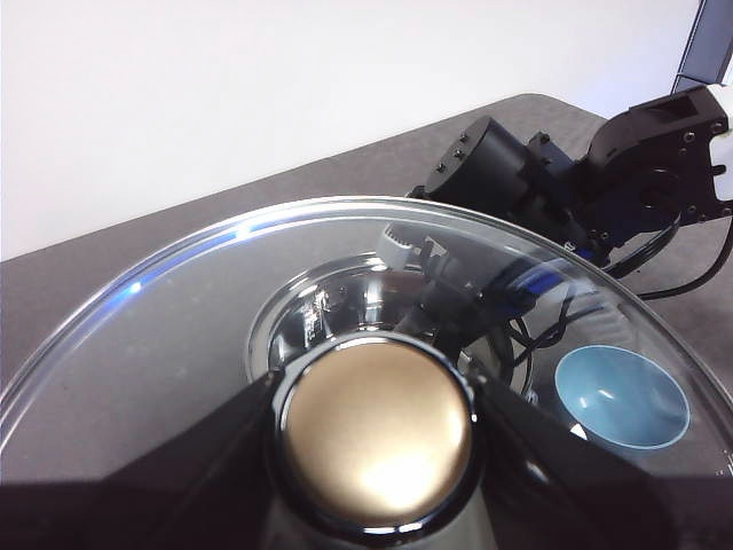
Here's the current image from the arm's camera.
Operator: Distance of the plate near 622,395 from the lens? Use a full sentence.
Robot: The distance from the camera to the plate near 622,395 is 467 millimeters.
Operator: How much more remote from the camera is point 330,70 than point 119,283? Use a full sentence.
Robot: Along the viewing axis, point 330,70 lies beyond point 119,283 by 713 millimeters.
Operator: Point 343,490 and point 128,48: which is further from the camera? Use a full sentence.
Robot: In this photo, of point 343,490 and point 128,48, the more distant one is point 128,48.
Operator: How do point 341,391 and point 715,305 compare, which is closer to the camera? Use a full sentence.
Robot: Point 341,391 and point 715,305 differ in depth, and the closer of them is point 341,391.
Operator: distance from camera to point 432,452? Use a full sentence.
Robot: In this image, the depth of point 432,452 is roughly 99 millimeters.
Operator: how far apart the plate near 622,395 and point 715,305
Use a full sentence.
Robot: The straight-line distance between the plate near 622,395 and point 715,305 is 279 millimeters.
